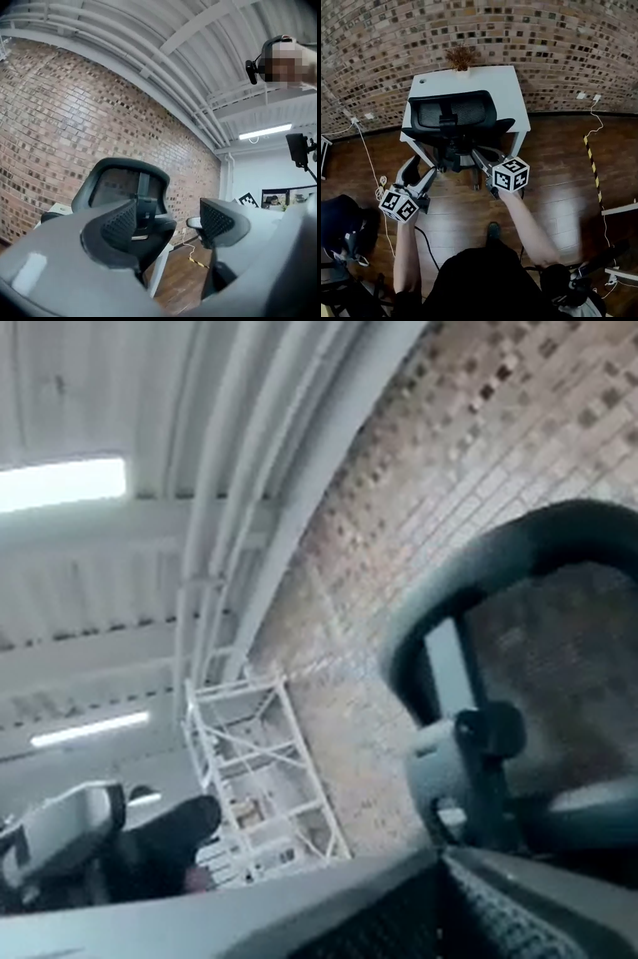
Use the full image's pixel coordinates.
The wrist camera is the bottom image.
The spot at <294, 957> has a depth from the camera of 2.4 inches.
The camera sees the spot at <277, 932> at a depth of 2.6 inches.
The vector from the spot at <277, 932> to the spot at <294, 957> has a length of 0.3 inches.
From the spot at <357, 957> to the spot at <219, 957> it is 1.2 inches.
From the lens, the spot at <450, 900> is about 3.4 inches away.
